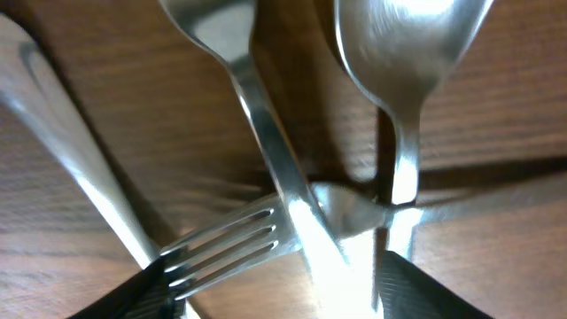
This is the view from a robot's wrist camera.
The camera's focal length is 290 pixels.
What forward advance puts the fingertips level with the spoon handle at x=269, y=141?
=> 0.9cm
Estimate the straight-line distance from the gripper tips to the fork at x=225, y=244.
=> 1.9cm
pointing at the spoon handle at x=269, y=141: required horizontal and vertical move
=> left: 0.3cm / up: 4.0cm
